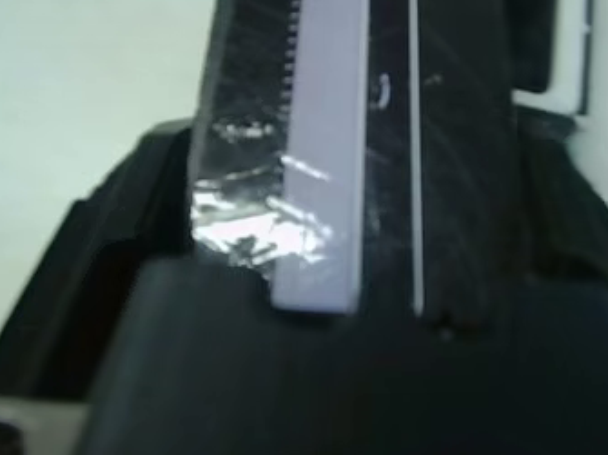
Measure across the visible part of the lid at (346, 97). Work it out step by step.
True size ≈ 5.2 cm
Edge pixels: (205, 96), (511, 100)
Size in pixels = √((511 - 205)² + (100 - 96)²) = 306 px
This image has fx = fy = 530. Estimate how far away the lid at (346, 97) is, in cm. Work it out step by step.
Distance = focal length · true size / size in pixels = 530 · 5.2 / 306 = 9.0 cm
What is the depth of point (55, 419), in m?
0.051
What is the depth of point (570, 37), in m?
0.152
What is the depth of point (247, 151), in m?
0.087
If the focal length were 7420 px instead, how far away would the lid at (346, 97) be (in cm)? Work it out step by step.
Distance = focal length · true size / size in pixels = 7420 · 5.2 / 306 = 126.1 cm
